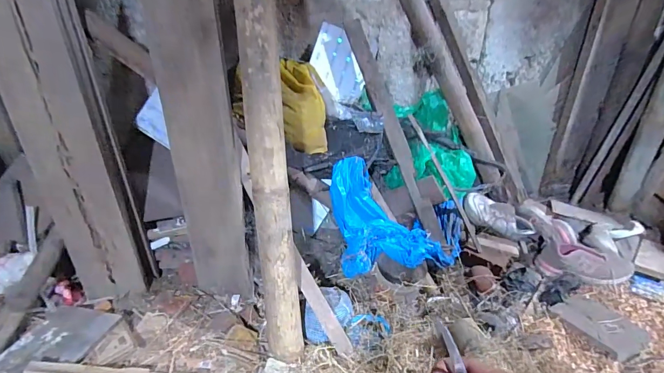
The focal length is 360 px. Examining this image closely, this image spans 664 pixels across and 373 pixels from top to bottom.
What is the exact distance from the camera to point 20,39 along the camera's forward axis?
801 millimetres

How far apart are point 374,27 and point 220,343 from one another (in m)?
1.03

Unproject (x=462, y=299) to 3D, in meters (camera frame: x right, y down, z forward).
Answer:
(0.363, 0.315, 1.012)

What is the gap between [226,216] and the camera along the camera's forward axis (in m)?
0.96

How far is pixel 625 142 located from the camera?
1.15 meters

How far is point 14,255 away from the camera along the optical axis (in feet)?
3.55

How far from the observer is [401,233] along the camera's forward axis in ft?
3.30

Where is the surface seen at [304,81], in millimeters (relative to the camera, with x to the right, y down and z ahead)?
(-82, -318, 1096)

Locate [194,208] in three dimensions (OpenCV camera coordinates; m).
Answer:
(-0.363, 0.059, 0.960)

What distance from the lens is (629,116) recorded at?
1.12 metres

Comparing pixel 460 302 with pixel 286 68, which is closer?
pixel 460 302

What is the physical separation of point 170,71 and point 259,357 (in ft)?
2.35

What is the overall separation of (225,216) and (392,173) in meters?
0.52

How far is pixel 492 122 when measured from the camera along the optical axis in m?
1.18

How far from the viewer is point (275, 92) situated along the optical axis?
0.76 meters

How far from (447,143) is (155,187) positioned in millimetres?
944

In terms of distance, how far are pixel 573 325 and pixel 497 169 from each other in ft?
1.70

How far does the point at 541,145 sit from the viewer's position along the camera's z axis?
50.62 inches

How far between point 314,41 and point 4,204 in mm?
1082

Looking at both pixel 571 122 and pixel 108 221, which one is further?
pixel 571 122

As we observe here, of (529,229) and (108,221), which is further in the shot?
(529,229)
